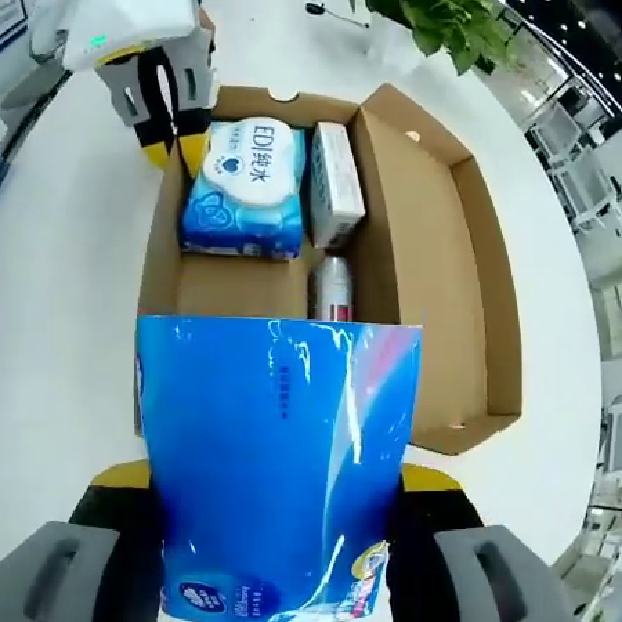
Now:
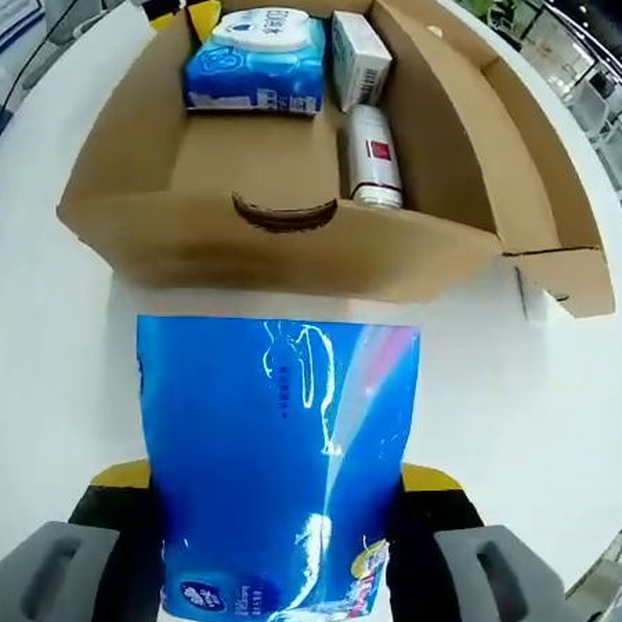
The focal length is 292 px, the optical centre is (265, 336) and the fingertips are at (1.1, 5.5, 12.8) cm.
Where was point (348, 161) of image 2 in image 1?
[315, 313]
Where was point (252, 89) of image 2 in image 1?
[240, 243]
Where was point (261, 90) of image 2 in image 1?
[248, 244]
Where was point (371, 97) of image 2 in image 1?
[341, 239]
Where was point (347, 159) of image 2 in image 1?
[315, 311]
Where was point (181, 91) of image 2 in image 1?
[177, 236]
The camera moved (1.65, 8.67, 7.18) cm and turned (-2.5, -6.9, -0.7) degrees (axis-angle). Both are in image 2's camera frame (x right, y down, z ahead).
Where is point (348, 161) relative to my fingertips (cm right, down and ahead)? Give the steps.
In image 1: (315, 313)
Lens distortion: too large to triangulate
Estimated depth: about 16.0 cm
Right of the camera: about 5.4 cm
Down from the camera: about -11.4 cm
Offset = (right, down, depth) - fingertips = (5.4, -11.4, 16.0) - (1.1, 5.5, 12.8) = (4.3, -16.9, 3.2) cm
Between the fingers? no
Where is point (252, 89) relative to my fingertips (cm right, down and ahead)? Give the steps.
In image 1: (240, 243)
Lens distortion: too large to triangulate
Estimated depth: about 14.6 cm
Right of the camera: about -0.9 cm
Down from the camera: about -16.8 cm
Offset = (right, down, depth) - fingertips = (-0.9, -16.8, 14.6) - (1.1, 5.5, 12.8) = (-2.0, -22.3, 1.8) cm
Between the fingers? no
